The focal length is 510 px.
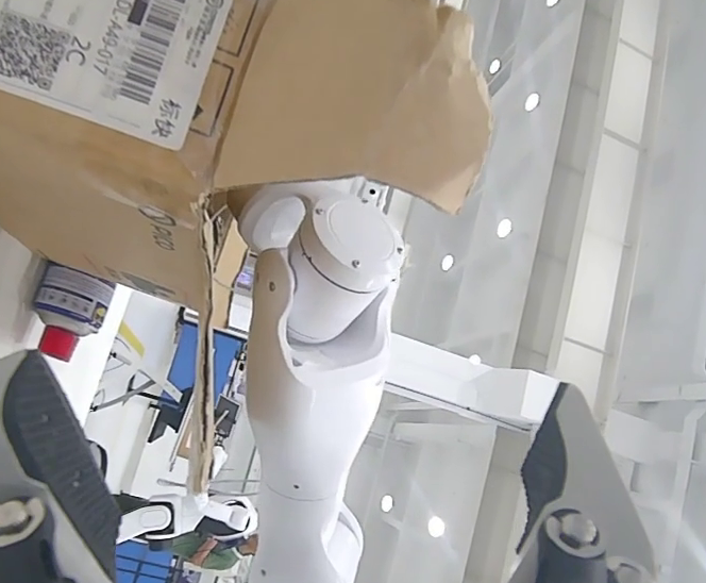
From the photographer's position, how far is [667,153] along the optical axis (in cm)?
577.8

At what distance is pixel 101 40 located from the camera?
20.5 cm

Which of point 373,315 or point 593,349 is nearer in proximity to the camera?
point 373,315

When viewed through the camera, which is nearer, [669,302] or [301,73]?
[301,73]

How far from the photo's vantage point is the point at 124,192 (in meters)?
0.21

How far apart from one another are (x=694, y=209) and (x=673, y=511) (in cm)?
294.3

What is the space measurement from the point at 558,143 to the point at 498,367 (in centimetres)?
268.6

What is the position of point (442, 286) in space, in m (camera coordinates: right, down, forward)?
(1.194, -0.043, 7.013)

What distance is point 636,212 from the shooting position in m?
5.99

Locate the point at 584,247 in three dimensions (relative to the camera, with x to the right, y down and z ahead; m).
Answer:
(2.490, -0.455, 5.830)

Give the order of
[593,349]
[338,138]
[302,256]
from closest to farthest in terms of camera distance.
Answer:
[338,138] → [302,256] → [593,349]

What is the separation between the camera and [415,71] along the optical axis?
168 millimetres

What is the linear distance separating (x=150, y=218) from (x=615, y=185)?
6527mm

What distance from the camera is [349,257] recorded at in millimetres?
345

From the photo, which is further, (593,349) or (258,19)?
(593,349)

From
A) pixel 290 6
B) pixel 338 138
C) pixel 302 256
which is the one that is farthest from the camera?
pixel 302 256

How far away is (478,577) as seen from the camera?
5.51 meters

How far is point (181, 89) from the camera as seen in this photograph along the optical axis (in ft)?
0.68

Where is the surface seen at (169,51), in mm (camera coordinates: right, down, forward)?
(-74, -96, 211)

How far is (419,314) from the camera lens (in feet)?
23.11

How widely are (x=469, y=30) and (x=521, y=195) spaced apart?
6.70 meters

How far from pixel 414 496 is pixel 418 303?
256.1 centimetres

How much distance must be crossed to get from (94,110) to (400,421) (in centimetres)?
697.5
